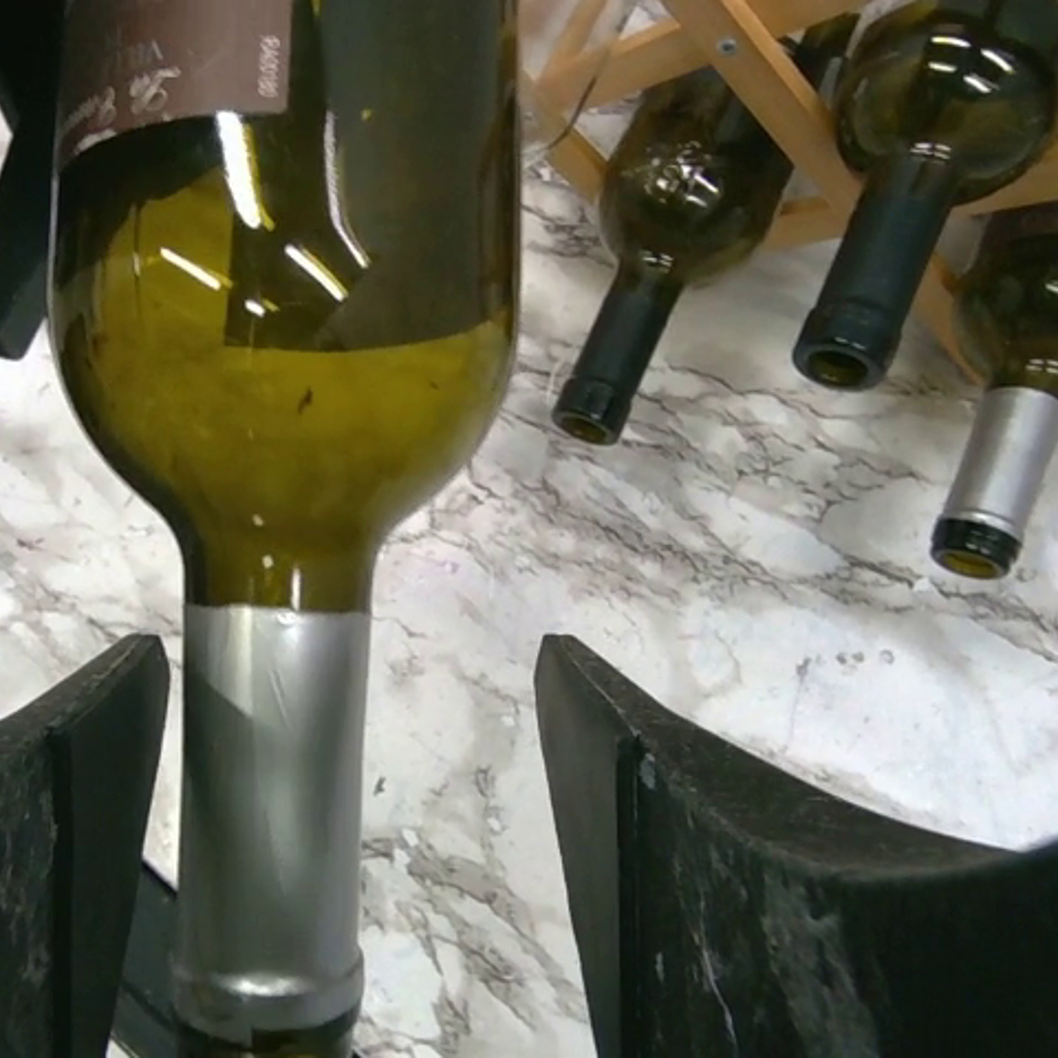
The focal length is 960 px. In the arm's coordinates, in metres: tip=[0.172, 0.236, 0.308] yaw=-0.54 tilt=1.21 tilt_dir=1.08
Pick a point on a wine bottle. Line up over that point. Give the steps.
Wine bottle: at (957, 78)
Where the gripper would land: (355, 656)
Offset right in the picture ≈ 0.173 m
Offset up in the picture ≈ 0.204 m
Picture right, in the arm's axes = (cos(yaw), sin(yaw)) = (cos(-0.54), sin(-0.54)) = (0.858, -0.514)
Picture up, in the arm's axes = (-sin(yaw), cos(yaw)) = (0.514, 0.858)
Move = offset right * picture right + offset up * picture up = 0.173 * (0.858, -0.514) + 0.204 * (0.514, 0.858) = (0.253, 0.086) m
Goal = tip + move = (0.172, 0.236) + (0.253, 0.086) = (0.425, 0.322) m
Distance to move = sqrt(0.253^2 + 0.086^2) = 0.267 m
Already lined up (within 0.02 m)? 0.267 >= 0.02, so no
